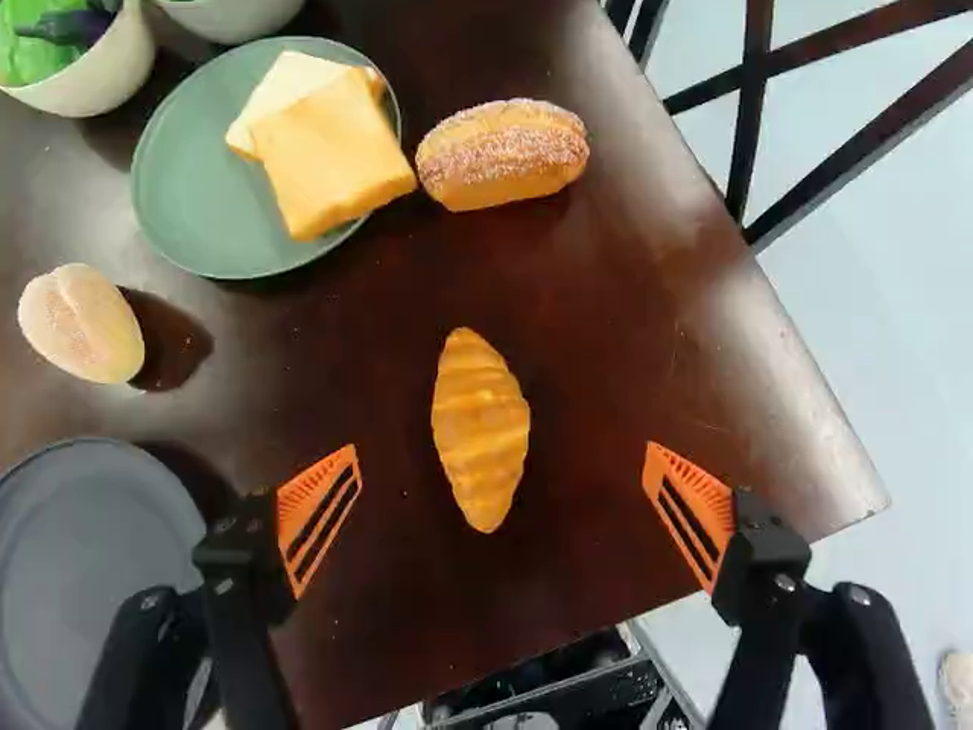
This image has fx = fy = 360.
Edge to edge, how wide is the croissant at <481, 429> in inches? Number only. 2.6
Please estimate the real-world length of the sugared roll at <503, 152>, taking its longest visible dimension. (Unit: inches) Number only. 5.2
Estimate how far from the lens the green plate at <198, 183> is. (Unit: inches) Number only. 12.8
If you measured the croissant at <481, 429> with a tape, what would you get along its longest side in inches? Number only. 5.2
